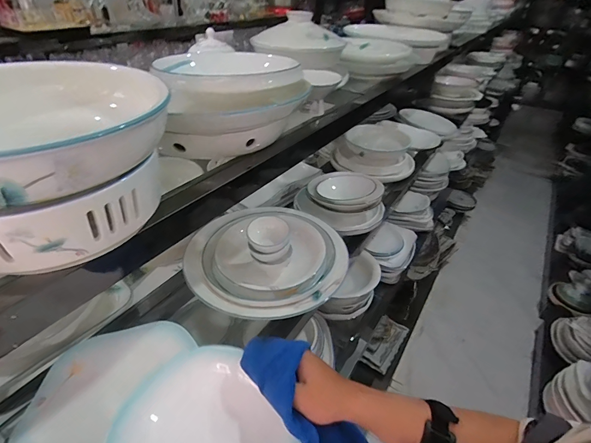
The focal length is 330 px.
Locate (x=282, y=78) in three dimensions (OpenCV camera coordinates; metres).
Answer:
(-0.021, -0.239, 0.557)

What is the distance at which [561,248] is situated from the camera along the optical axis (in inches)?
82.02

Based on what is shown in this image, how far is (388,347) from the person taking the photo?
1592 mm

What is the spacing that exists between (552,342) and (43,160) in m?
2.021

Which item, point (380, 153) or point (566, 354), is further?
point (566, 354)

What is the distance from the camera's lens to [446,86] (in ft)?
6.149

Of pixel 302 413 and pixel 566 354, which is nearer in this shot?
pixel 302 413

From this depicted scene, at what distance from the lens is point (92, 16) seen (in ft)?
5.806

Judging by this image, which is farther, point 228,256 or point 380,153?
point 380,153

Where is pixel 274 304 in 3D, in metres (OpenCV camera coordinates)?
(-0.042, 0.164, 0.662)

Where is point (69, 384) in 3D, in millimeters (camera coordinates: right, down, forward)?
(-384, 277, 565)

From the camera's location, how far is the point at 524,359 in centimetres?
180.2

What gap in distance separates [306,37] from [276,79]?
0.390 metres

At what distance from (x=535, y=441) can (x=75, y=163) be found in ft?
1.702

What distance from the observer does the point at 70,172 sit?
0.277 metres

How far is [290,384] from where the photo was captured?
16.00 inches

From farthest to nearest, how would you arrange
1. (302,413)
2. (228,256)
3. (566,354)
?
1. (566,354)
2. (228,256)
3. (302,413)

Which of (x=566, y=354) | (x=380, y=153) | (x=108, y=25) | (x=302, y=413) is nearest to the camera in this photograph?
(x=302, y=413)

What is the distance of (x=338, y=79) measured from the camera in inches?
30.19

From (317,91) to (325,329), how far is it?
67.4cm

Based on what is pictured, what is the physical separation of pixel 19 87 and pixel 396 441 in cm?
60.9

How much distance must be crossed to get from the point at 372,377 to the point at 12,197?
5.186 feet

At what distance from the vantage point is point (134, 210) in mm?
364
